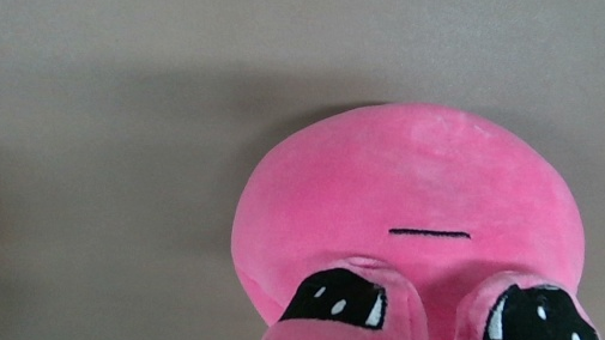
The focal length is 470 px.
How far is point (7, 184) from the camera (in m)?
0.32
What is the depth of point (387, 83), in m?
0.29
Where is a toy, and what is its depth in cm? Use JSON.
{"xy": [405, 230], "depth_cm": 20.0}
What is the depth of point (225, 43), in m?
0.29
